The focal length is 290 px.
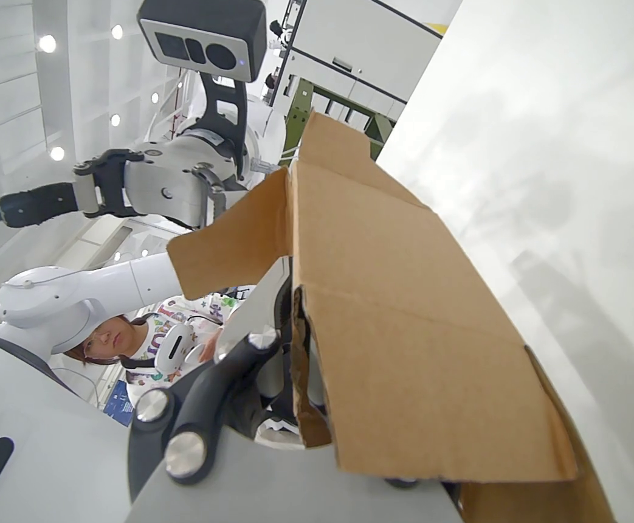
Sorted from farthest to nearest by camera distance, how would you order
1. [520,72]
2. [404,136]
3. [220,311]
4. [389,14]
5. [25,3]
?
1. [25,3]
2. [389,14]
3. [220,311]
4. [404,136]
5. [520,72]

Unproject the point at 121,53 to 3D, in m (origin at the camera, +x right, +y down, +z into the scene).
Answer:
(-3.097, -3.283, 4.120)

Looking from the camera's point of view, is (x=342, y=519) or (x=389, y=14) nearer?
(x=342, y=519)

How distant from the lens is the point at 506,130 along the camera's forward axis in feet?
0.852

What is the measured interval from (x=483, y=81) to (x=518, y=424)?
1.178 ft

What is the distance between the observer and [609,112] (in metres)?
0.174

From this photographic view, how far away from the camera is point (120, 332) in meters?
0.851

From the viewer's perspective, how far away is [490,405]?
7.1cm

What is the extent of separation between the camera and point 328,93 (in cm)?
93.5

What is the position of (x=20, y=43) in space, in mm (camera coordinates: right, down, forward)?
(-3710, -2713, 3007)

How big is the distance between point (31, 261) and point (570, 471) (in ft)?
18.727

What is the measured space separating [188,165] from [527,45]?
12.85 inches

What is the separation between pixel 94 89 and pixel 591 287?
5785mm

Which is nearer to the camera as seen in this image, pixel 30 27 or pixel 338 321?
pixel 338 321

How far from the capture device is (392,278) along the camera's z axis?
3.50 inches

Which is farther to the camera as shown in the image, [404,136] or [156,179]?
[404,136]

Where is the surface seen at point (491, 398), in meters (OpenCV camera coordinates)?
(0.044, 0.035, 0.073)

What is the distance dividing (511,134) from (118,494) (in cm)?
59.5

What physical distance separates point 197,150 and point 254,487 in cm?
21.7

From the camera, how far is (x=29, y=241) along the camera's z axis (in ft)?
12.383

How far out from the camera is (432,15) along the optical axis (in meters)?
1.525

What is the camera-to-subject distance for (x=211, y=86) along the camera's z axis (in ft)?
0.682

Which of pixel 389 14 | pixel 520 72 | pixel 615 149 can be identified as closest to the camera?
pixel 615 149
